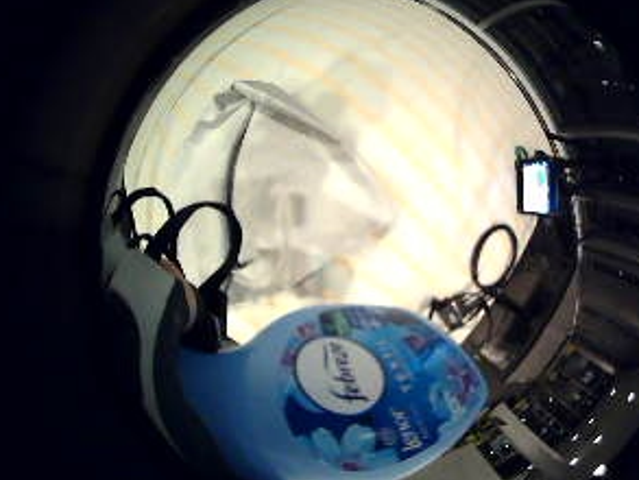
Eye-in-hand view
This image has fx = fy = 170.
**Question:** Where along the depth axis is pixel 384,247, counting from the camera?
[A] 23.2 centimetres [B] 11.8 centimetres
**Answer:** A

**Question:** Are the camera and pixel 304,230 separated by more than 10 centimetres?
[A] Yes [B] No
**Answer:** A

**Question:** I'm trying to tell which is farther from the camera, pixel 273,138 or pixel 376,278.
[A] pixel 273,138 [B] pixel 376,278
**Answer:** B

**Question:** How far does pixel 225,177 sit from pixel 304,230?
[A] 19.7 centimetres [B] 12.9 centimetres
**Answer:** B

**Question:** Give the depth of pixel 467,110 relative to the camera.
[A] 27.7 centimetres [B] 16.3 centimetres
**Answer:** B

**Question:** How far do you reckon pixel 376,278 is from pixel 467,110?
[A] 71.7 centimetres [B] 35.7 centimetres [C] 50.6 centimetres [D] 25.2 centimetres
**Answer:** B

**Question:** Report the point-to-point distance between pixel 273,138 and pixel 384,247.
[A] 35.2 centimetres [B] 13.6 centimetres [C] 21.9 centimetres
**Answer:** C

